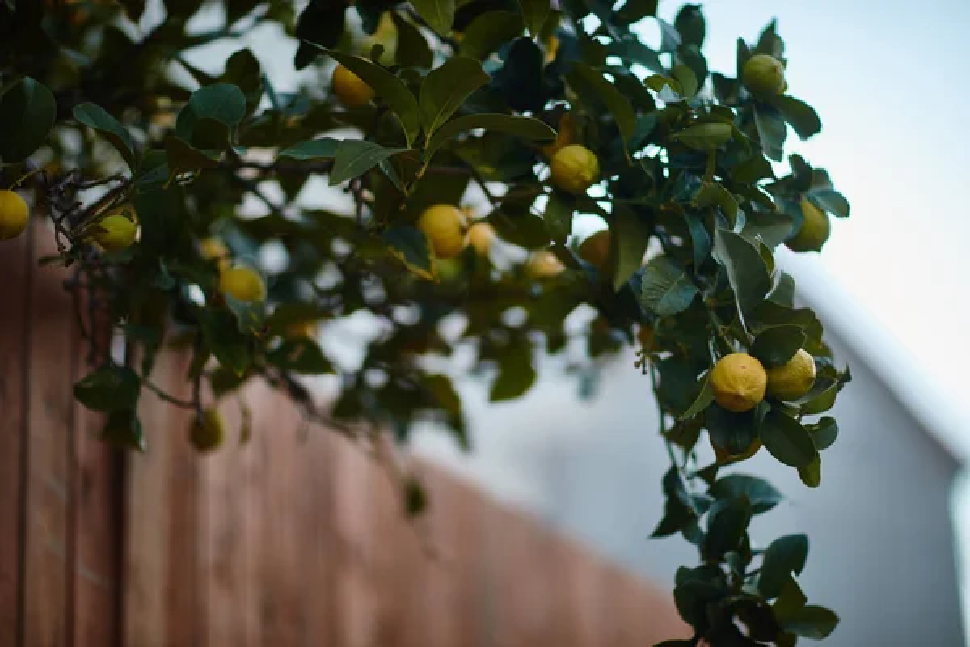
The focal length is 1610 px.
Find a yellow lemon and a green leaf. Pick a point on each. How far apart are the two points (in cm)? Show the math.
Yellow lemon: pixel (739, 382), depth ≈ 138.7 cm
Green leaf: pixel (492, 126), depth ≈ 145.2 cm
Offset across the image ≈ 31.2 cm
Depth offset = 145.2 - 138.7 = 6.5 cm
Straight-line distance = √(offset across the image² + depth offset²) = √(31.2² + 6.5²) = 31.9 cm
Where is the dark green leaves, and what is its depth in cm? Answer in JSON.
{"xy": [385, 91], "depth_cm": 144.4}
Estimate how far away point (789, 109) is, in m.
1.57
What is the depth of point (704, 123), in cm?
149.1
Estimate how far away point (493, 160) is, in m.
1.60
